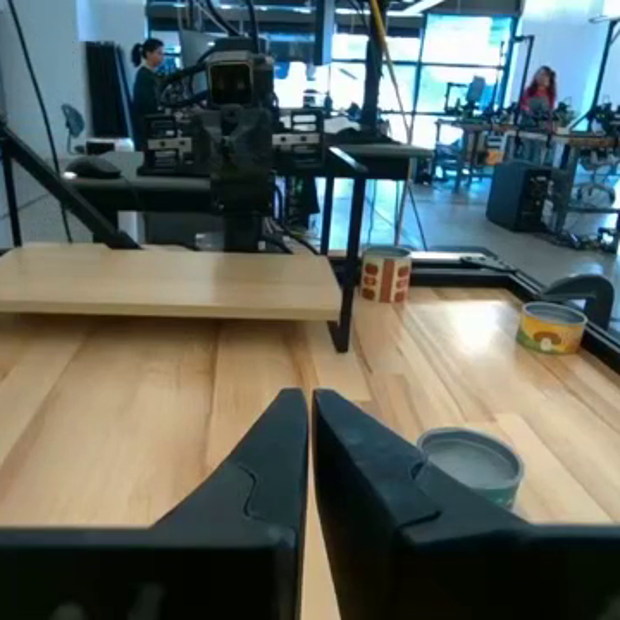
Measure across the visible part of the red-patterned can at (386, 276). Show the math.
Physical size ≈ 6.9 cm
Edges: (386, 247), (386, 302)
Apparent size = 302 − 247 = 55 px
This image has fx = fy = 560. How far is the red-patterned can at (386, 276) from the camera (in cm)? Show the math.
Distance = focal length × physical size / apparent size = 560 × 6.9 / 55 = 70.3 cm
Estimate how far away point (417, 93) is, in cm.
466.9
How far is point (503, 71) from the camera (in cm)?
444.6
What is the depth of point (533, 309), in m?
0.60
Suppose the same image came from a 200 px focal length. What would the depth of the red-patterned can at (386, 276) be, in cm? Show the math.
Distance = focal length × physical size / apparent size = 200 × 6.9 / 55 = 25.1 cm
